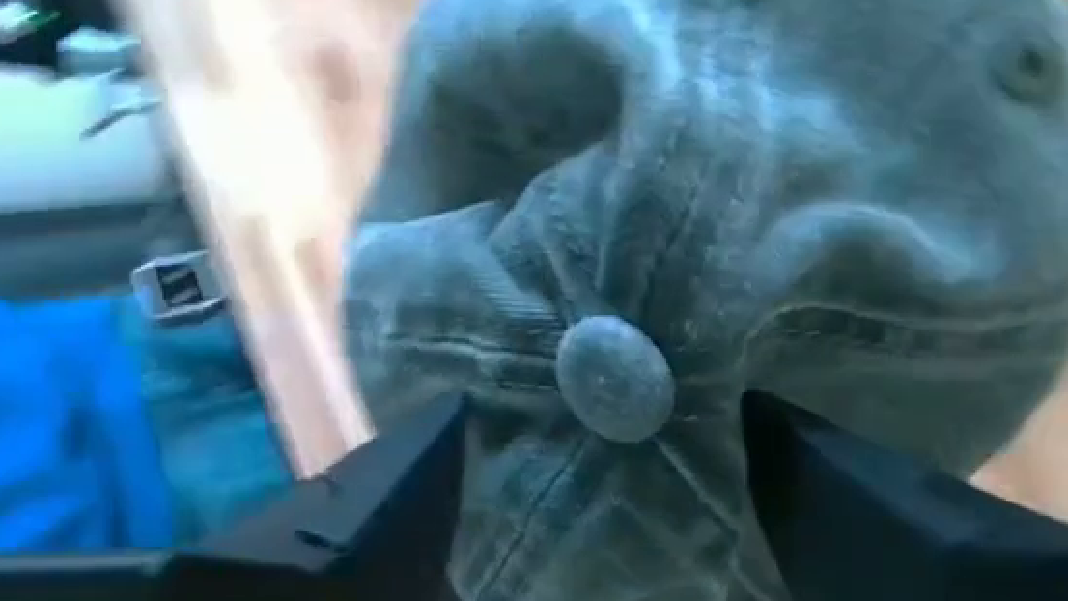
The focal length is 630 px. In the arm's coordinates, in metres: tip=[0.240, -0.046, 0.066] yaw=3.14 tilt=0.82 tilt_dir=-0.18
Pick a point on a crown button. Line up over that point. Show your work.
Crown button: pixel (615, 377)
Going straight down, the gripper lands at: (614, 414)
Offset right in the image ≈ 0.010 m
Offset up in the image ≈ 0.012 m
Image right, in the arm's axes = (cos(yaw), sin(yaw)) = (cos(3.14), sin(3.14)) = (-1.000, 0.002)
Image up, in the arm's axes = (-sin(yaw), cos(yaw)) = (-0.002, -1.000)
Move = offset right × image right + offset up × image up = 0.010 × (-1.000, 0.002) + 0.012 × (-0.002, -1.000) = (-0.010, -0.012) m
Target = tip + move = (0.240, -0.046) + (-0.010, -0.012) = (0.230, -0.058) m
Distance to move = √((-0.010)² + (-0.012)²) = 0.016 m
Already lined up (within 0.02 m)? 0.016 < 0.02, so yes
